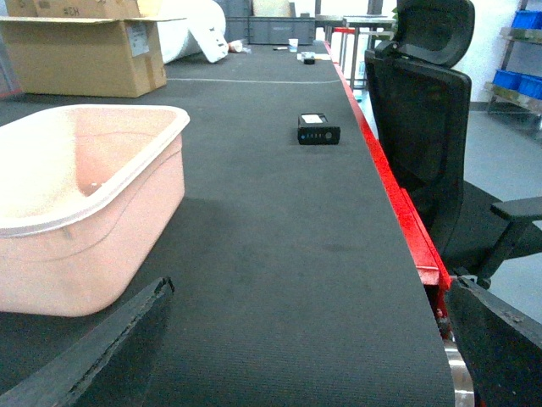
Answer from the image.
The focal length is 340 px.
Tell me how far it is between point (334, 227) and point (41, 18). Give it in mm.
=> It comes to 1181 mm.
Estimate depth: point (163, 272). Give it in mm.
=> Somewhere near 423 mm.
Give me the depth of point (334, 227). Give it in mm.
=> Roughly 511 mm from the viewpoint.
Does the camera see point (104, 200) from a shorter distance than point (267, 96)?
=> yes
